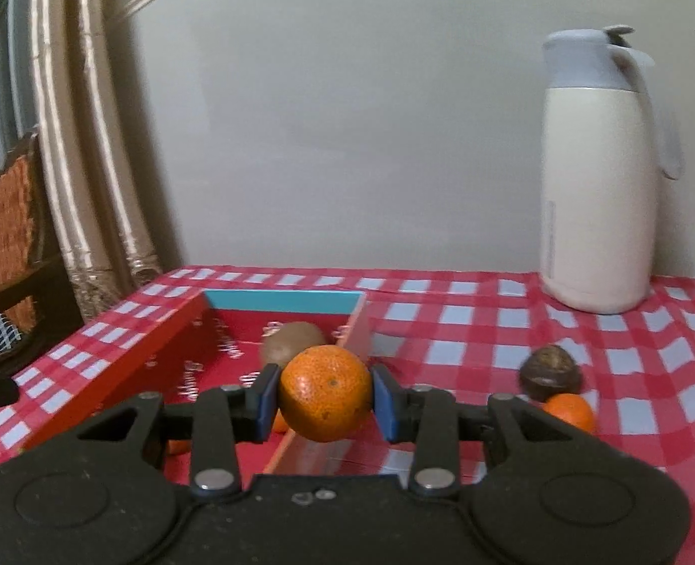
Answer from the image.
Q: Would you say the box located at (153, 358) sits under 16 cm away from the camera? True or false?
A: false
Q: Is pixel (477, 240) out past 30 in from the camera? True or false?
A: false
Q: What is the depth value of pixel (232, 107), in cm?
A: 49.9 cm
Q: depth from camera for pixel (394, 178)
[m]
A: 0.455 m
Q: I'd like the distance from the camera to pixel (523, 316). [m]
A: 0.320 m
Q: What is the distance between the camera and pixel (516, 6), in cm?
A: 30.5 cm
